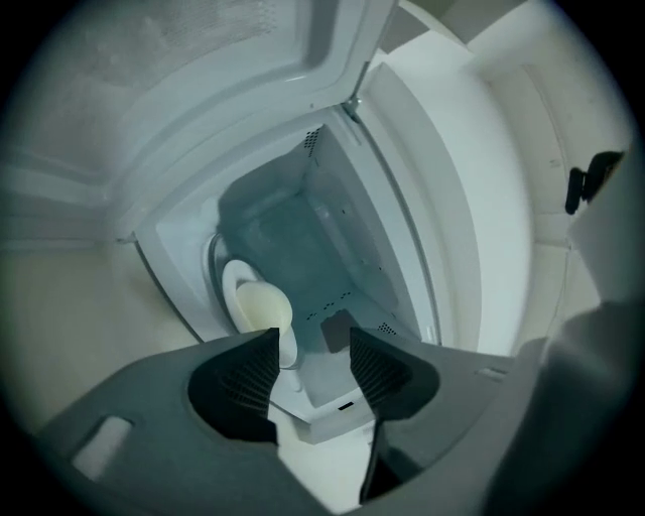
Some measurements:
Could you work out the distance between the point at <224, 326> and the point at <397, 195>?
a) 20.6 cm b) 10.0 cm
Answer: a
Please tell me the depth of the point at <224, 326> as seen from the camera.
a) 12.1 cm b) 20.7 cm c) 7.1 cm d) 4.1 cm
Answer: a
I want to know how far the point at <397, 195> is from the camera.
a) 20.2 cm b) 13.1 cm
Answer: b
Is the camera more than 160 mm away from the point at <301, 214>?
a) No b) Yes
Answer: b
